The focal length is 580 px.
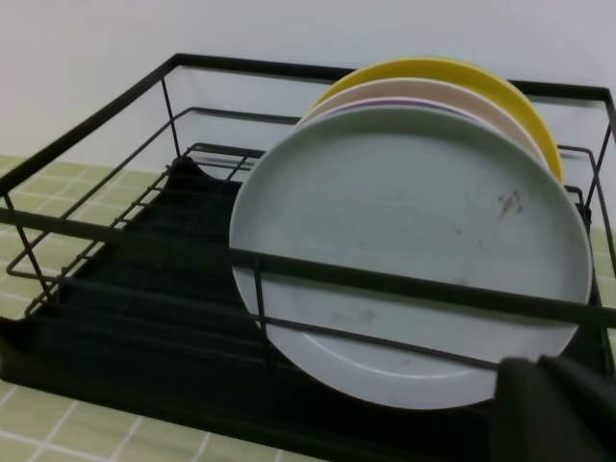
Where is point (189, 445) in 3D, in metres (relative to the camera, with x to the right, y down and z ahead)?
(-0.063, 0.114, 0.341)

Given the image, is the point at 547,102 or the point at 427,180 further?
the point at 547,102

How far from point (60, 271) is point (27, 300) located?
40 mm

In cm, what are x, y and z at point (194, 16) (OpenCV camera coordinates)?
(-9.0, -20.4, 51.9)

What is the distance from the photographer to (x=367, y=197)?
302 mm

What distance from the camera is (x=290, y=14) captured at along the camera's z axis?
49.7 centimetres

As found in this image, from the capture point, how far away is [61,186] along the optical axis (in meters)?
0.608

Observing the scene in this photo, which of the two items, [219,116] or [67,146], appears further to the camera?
[219,116]

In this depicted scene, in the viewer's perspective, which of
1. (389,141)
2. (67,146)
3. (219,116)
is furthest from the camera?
(219,116)

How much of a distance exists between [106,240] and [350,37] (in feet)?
0.949

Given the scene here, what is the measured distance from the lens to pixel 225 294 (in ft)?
1.454

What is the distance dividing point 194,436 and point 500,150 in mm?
231

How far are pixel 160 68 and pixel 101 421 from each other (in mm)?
325

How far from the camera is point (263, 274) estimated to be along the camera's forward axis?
326 millimetres

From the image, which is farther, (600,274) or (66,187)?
(66,187)

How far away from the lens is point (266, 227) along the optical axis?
0.319 meters

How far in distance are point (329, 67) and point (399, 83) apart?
0.228m

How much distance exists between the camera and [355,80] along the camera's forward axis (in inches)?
13.69

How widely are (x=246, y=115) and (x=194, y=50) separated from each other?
0.075 metres

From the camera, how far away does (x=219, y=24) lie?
1.699 ft

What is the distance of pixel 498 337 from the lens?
30.9 cm

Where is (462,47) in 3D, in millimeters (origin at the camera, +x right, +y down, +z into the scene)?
(134, -162, 477)

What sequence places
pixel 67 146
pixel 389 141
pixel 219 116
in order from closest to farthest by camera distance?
pixel 389 141 < pixel 67 146 < pixel 219 116
